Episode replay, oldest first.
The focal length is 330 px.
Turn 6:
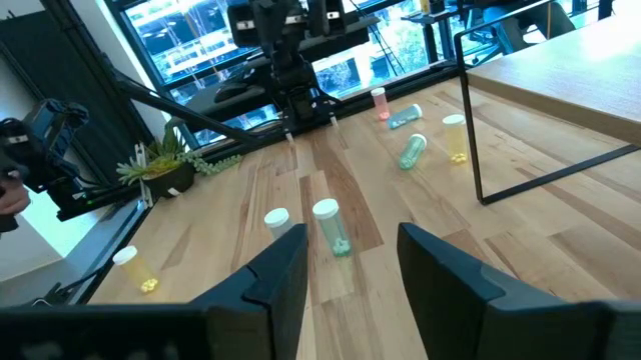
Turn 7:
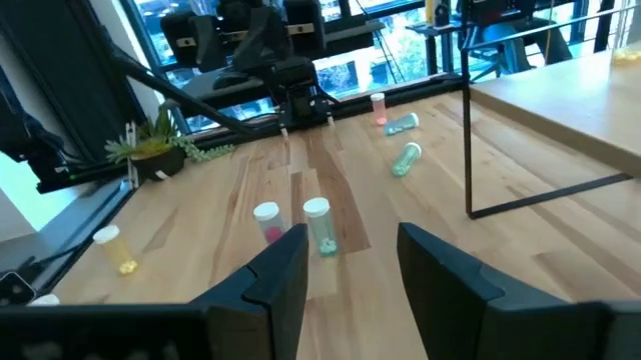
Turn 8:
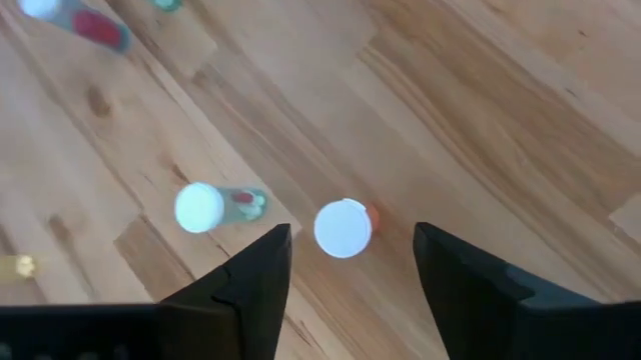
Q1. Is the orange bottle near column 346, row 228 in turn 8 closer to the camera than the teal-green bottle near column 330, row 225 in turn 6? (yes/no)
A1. yes

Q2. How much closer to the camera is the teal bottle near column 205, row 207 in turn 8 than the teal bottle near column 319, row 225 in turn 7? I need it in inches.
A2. 6.5 inches

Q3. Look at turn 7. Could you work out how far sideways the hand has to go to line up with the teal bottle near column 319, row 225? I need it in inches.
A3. left 0.8 inches

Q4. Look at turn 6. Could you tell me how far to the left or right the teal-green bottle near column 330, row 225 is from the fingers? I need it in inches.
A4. left 0.3 inches

